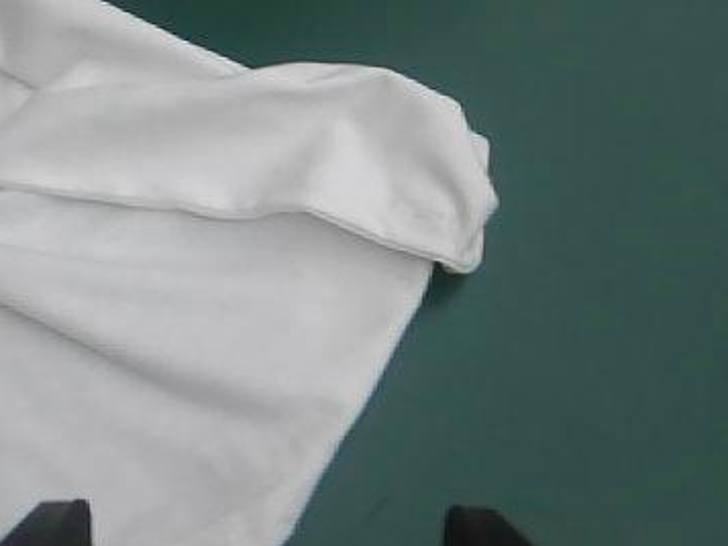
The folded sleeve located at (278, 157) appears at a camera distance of 0.380 meters.
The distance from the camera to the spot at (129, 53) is 0.390 meters.
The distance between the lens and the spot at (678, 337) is 0.405 meters.
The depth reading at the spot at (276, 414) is 0.366 meters.
